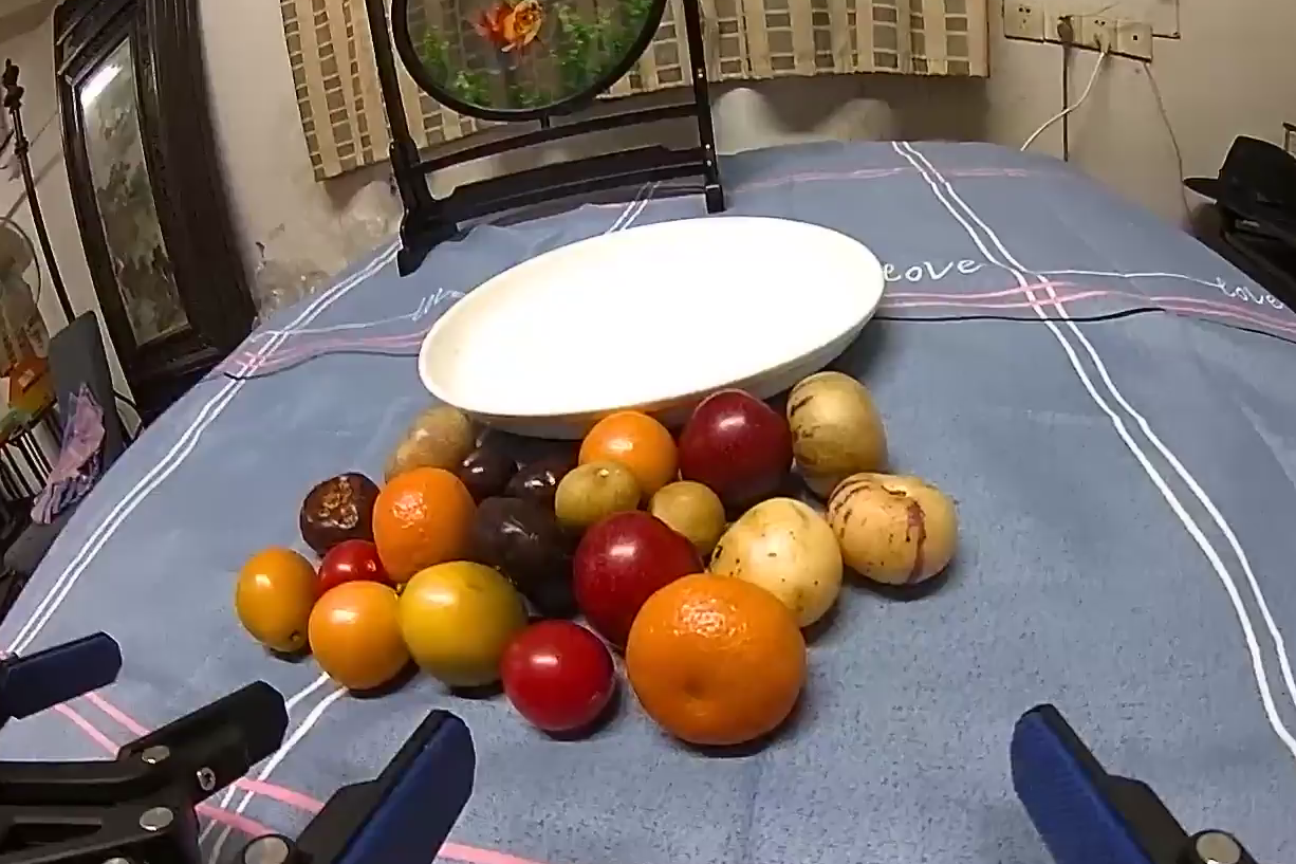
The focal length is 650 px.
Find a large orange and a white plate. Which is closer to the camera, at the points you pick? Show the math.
Large orange: pixel (714, 657), depth ~ 14.8 cm
White plate: pixel (667, 313), depth ~ 37.5 cm
Depths: 14.8 < 37.5
Answer: large orange
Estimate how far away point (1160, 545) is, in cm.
19.7
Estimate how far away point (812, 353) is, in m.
0.260
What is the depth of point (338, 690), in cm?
18.8
